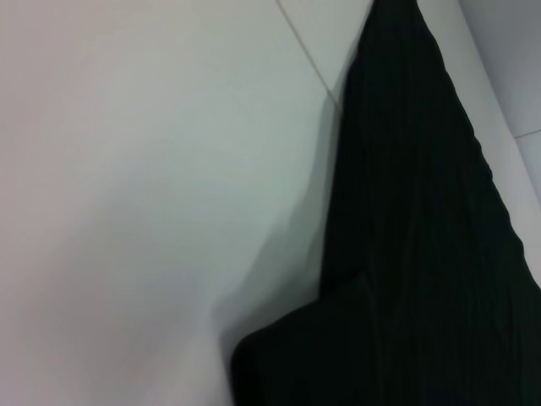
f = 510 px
From the viewpoint of this photo, the surface at x=35, y=165 is 0.142 m away.
Measured point to point, the surface at x=296, y=370 and the surface at x=132, y=392 are 0.081 m apart.
Seen from the camera, the surface at x=411, y=348 lies at a depth of 0.315 m.
Seen from the camera, the surface at x=466, y=350 lies at a depth of 0.404 m.
The surface at x=296, y=370 is at a depth of 0.213 m.
The estimated distance from the surface at x=35, y=165 to the surface at x=411, y=348 is 0.250 m.
